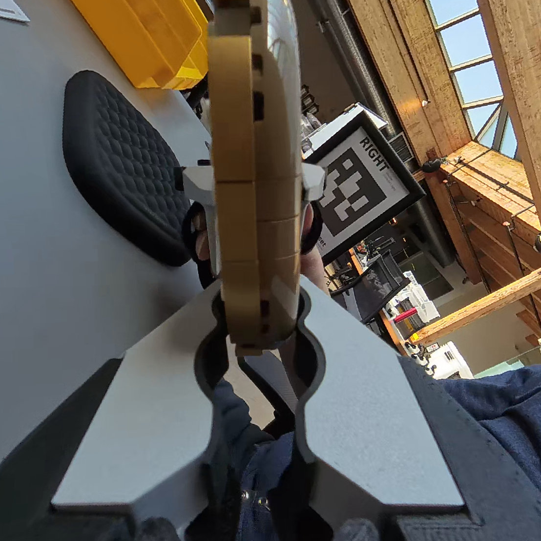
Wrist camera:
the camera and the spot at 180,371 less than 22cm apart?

Yes

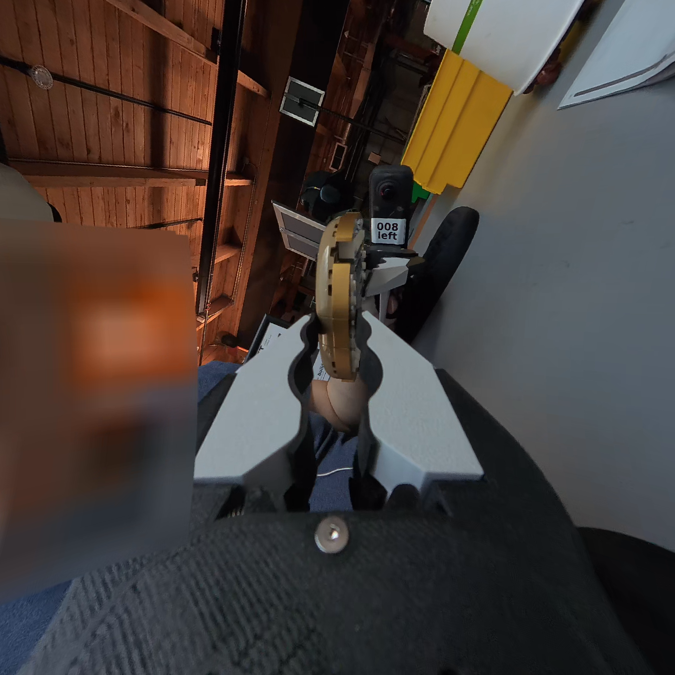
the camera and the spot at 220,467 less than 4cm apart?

No

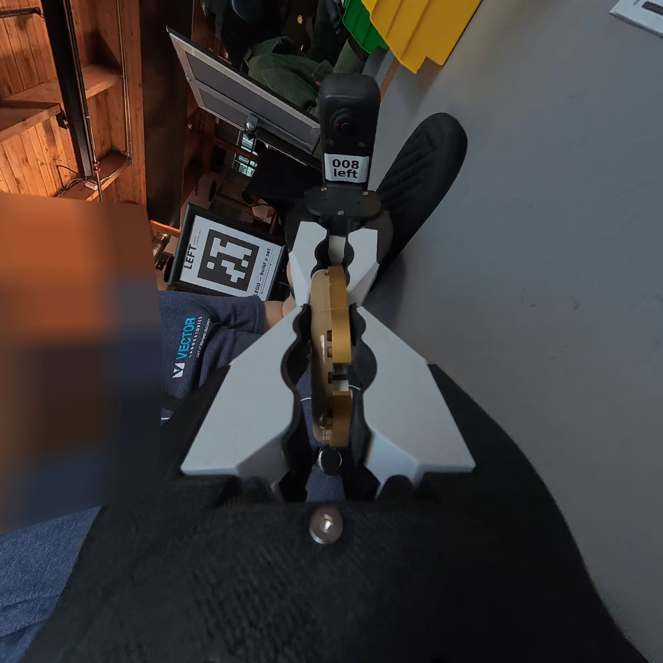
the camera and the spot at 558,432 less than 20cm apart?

Yes

